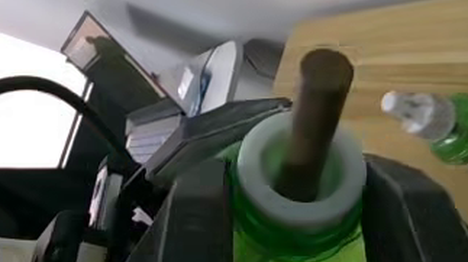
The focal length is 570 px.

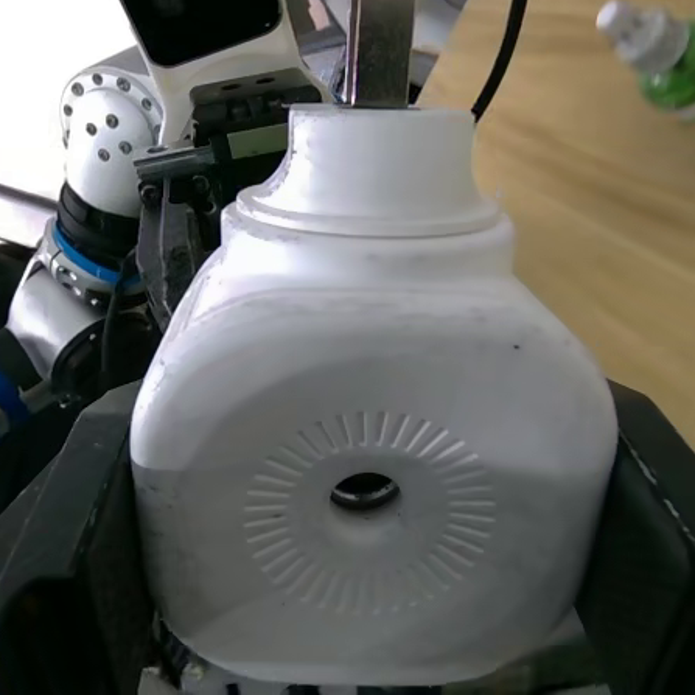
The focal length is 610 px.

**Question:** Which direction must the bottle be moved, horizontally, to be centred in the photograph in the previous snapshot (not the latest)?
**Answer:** left

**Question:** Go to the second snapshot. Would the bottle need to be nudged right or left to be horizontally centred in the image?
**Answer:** left

